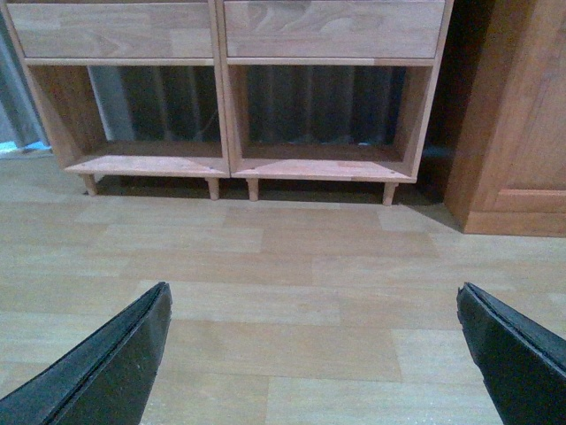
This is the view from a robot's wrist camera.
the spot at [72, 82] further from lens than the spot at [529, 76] yes
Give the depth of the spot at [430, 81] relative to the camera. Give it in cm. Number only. 96.3
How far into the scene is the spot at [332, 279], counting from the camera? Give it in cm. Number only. 88.3
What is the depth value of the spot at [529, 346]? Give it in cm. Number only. 7.5
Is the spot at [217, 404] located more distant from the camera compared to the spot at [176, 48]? no
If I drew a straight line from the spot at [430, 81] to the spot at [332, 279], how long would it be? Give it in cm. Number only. 60.4
